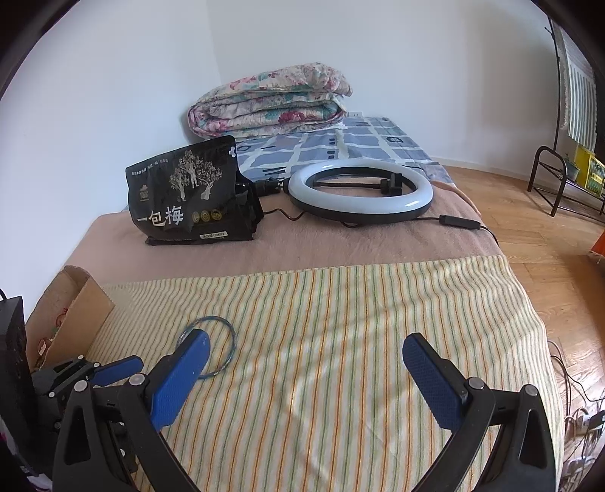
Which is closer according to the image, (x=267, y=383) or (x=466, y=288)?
(x=267, y=383)

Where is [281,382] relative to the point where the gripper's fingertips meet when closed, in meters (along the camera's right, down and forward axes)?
(-0.020, 0.061, 0.044)

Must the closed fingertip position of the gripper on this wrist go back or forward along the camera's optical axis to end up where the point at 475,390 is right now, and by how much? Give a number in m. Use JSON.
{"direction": "back", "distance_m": 0.074}

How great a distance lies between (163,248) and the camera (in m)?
0.351

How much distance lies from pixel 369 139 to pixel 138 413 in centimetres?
89.8

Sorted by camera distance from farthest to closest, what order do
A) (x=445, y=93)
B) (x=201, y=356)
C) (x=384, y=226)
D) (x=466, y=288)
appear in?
(x=445, y=93), (x=384, y=226), (x=466, y=288), (x=201, y=356)

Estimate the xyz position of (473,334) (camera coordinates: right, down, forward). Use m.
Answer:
(0.159, 0.066, 0.168)

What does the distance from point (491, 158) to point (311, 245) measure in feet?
5.755

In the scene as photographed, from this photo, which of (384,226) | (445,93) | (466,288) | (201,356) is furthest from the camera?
(445,93)

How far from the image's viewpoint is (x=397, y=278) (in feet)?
0.768

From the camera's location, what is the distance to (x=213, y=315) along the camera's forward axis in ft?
0.764

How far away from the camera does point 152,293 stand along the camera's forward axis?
0.878ft

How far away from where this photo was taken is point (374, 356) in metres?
0.178

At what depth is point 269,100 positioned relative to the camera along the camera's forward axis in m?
0.819

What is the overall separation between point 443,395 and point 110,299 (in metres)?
0.392

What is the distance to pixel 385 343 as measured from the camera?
0.185 m

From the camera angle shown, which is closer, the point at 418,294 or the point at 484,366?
the point at 484,366

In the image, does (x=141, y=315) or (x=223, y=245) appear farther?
(x=223, y=245)

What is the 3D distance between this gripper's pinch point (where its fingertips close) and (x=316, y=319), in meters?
0.087

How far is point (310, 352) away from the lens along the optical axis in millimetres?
190

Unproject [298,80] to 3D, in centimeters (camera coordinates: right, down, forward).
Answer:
(-2.2, -73.0, 72.1)

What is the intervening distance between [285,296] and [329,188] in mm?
247

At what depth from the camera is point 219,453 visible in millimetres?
128

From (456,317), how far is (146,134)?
43.09 inches

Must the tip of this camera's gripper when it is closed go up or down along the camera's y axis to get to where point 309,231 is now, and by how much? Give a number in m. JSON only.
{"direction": "up", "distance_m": 0.081}

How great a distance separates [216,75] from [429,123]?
4.575 feet

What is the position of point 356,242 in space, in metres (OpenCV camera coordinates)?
(0.067, -0.028, 0.294)
